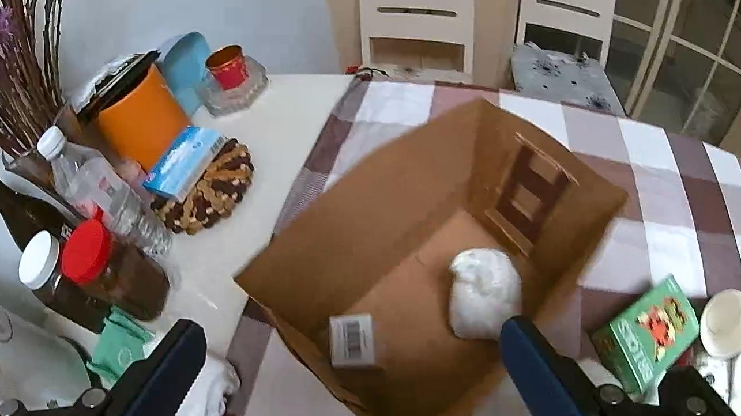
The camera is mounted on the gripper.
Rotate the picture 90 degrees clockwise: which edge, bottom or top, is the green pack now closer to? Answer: bottom
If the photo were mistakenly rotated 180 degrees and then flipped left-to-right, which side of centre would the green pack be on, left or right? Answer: right
